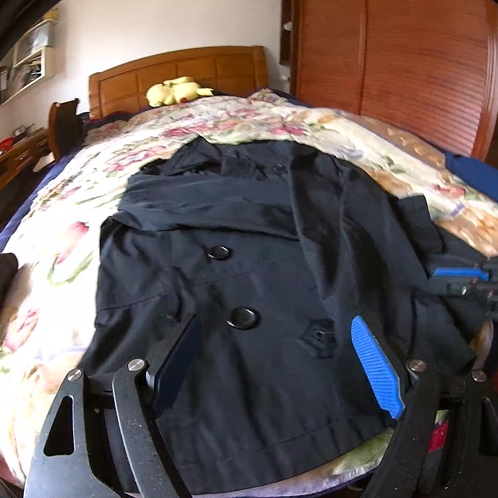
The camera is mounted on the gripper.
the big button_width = 23 millimetres
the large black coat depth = 221 millimetres
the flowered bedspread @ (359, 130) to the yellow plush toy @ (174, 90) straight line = 1239 millimetres
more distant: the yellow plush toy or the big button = The yellow plush toy
